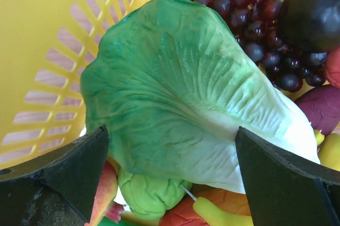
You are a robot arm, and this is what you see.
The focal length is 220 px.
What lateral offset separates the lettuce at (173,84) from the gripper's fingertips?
right by 0.1 cm
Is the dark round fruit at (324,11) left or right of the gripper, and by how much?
right by 11.3 cm
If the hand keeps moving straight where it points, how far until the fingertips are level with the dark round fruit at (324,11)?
about 7.6 cm
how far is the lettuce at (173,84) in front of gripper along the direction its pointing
about 1.5 cm
